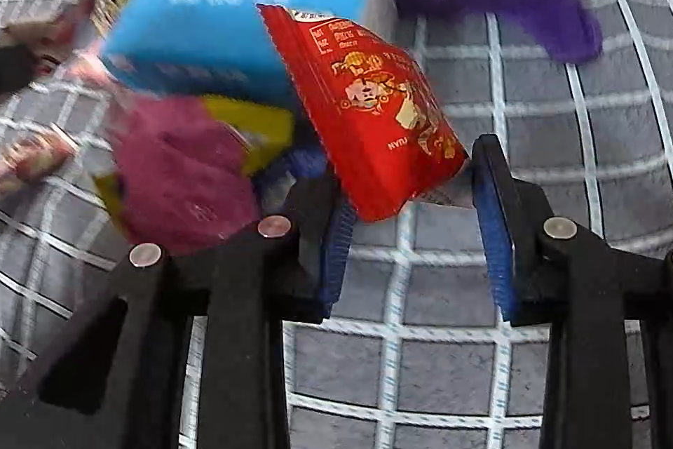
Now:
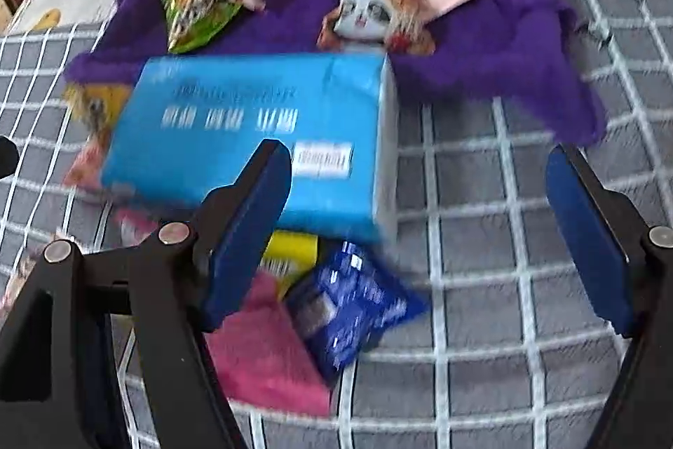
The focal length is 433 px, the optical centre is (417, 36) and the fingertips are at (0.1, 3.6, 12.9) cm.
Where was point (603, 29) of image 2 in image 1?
out of view
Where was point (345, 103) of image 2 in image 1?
out of view
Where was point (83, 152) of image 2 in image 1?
[93, 48]
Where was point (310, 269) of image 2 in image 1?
[282, 150]
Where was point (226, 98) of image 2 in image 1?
out of view
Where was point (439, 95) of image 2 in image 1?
[435, 9]
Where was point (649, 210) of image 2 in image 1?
[644, 132]
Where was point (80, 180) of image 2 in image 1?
[85, 72]
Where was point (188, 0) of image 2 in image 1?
out of view
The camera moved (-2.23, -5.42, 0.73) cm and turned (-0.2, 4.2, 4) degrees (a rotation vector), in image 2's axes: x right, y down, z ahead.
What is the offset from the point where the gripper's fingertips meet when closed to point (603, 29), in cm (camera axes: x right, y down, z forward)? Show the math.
Match in image 1: out of view, so can't triangulate
Depth ≈ 28.1 cm
Right of the camera ≈ 12.9 cm
Down from the camera ≈ -0.5 cm
Offset = (right, down, depth) - fingertips = (12.9, -0.5, 28.1) - (0.1, 3.6, 12.9) = (12.8, -4.1, 15.2) cm
Would closing now pinch that exact spot? no
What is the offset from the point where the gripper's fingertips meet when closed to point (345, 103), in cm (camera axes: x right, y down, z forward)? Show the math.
Match in image 1: out of view, so can't triangulate
Depth ≈ 19.6 cm
Right of the camera = (x - centre x) · depth / focal length = (345 - 417) · 19.6 / 433 = -3.3 cm
Down from the camera = (y - centre y) · depth / focal length = (103 - 36) · 19.6 / 433 = 3.0 cm
Offset = (right, down, depth) - fingertips = (-3.3, 3.0, 19.6) - (0.1, 3.6, 12.9) = (-3.4, -0.6, 6.7) cm
Would closing now pinch that exact spot? no
